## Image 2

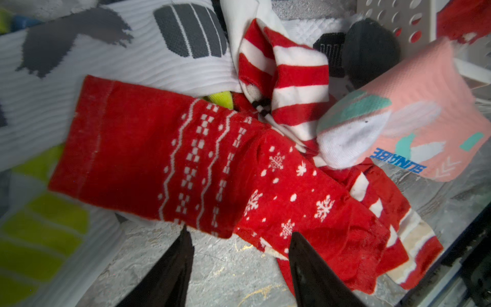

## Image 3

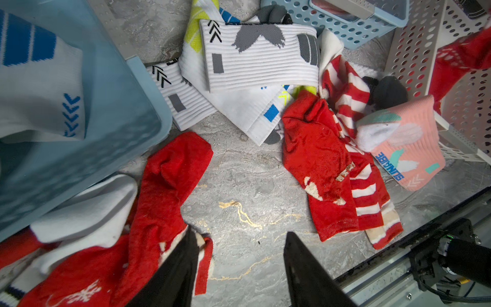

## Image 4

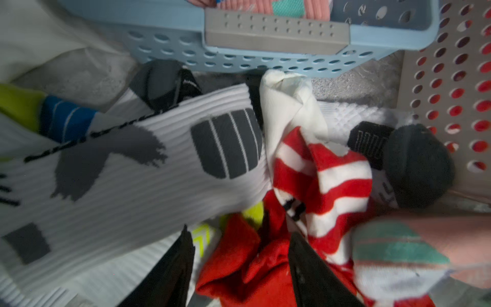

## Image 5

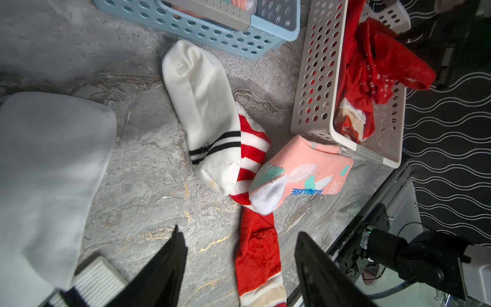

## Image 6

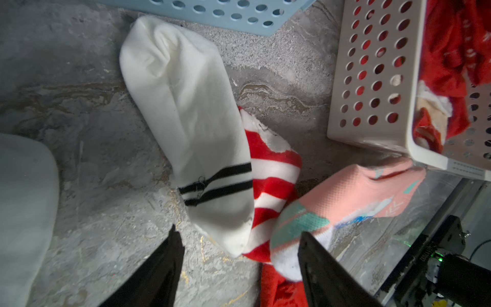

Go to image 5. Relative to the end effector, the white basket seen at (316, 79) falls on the right.
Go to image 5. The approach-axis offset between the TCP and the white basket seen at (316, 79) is 215 millimeters.
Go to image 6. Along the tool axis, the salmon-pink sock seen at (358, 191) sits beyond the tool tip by 23 millimeters.
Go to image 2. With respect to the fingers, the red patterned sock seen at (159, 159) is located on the left.
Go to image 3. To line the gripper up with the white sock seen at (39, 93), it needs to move 171 millimeters to the left.
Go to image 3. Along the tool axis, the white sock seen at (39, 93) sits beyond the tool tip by 86 millimeters.
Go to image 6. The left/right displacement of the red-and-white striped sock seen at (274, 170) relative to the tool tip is 25 millimeters to the right.
